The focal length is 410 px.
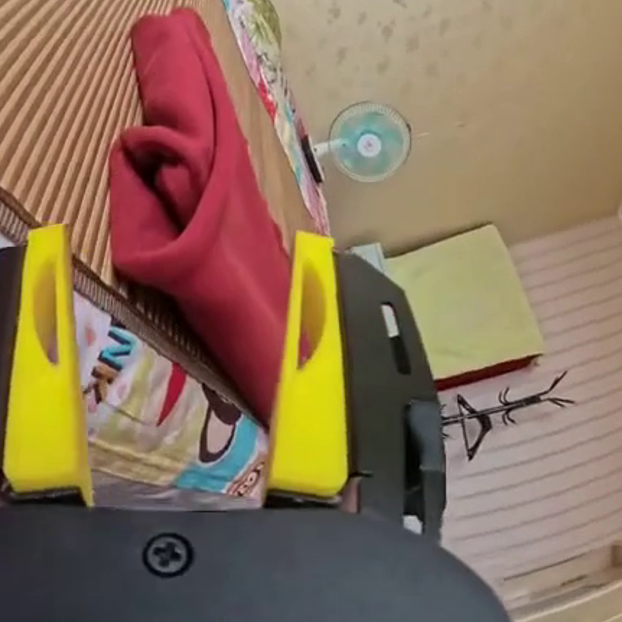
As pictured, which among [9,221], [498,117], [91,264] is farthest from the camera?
[498,117]

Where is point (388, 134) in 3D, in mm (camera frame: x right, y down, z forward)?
(458, -913, 2077)

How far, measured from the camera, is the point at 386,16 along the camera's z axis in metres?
1.792

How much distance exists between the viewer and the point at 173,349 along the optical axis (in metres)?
0.308

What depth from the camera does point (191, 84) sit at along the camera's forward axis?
0.301 m

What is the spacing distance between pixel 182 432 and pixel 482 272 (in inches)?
129.66

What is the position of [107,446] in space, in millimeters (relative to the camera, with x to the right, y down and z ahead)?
(-136, 101, 257)

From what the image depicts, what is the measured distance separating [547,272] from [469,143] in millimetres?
1564

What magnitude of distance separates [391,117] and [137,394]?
2.132 metres

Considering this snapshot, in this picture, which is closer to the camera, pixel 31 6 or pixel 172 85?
pixel 31 6

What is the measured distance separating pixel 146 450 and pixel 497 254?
3.440 metres

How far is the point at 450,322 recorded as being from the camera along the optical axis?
124.20 inches

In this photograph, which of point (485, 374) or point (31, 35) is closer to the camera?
point (31, 35)

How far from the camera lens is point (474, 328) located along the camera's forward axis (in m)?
3.092

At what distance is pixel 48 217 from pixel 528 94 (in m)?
2.939

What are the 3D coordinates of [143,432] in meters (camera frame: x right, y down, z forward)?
(-0.121, 0.096, 0.287)

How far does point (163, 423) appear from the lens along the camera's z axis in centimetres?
30.6

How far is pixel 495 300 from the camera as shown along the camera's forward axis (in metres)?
3.122

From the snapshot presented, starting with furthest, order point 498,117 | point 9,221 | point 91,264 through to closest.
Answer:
point 498,117 > point 91,264 > point 9,221

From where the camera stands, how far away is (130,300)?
255 mm

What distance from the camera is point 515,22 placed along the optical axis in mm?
1855

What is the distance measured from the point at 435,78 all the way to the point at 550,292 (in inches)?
86.17

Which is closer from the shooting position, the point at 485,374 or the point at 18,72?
the point at 18,72
